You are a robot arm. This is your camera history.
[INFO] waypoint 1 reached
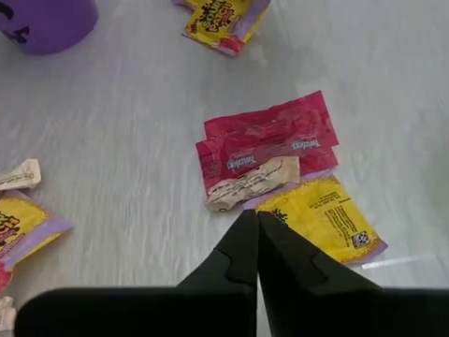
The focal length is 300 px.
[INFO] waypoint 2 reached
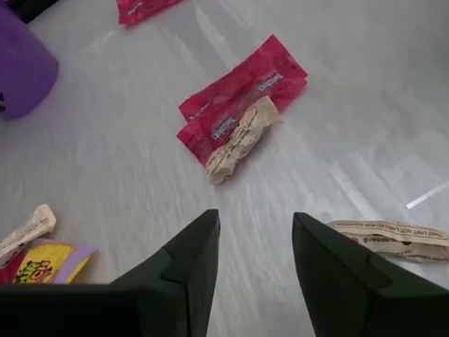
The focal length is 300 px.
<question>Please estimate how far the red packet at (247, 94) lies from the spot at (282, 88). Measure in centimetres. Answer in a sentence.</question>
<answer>distance from the red packet at (247, 94) to the spot at (282, 88) is roughly 3.0cm</answer>
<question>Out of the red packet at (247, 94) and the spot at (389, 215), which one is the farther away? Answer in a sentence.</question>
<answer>In terms of distance to the camera, between the red packet at (247, 94) and the spot at (389, 215) the larger belongs to the red packet at (247, 94).</answer>
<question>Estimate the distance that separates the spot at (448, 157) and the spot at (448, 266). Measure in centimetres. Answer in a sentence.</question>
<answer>The spot at (448, 266) lies at a distance from the spot at (448, 157) of about 6.9cm.</answer>
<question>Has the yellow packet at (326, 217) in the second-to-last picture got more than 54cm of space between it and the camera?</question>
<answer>no</answer>
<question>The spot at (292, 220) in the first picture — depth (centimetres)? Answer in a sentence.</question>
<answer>The image puts the spot at (292, 220) in the first picture at a depth of 22.1cm.</answer>
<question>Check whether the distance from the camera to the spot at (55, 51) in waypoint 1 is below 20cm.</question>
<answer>no</answer>
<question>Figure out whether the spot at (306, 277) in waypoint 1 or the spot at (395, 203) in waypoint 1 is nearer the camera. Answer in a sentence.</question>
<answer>In the comparison between the spot at (395, 203) in waypoint 1 and the spot at (306, 277) in waypoint 1, the closer to the camera is the spot at (306, 277) in waypoint 1.</answer>
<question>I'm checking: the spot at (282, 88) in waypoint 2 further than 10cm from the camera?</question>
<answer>yes</answer>
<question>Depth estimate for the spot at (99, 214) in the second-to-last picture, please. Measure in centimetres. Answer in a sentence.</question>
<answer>Along the camera's viewing axis, the spot at (99, 214) in the second-to-last picture is 25.8cm out.</answer>
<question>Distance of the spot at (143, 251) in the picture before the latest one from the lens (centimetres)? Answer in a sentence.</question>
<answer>Relative to the camera, the spot at (143, 251) in the picture before the latest one sits at a depth of 23.8cm.</answer>
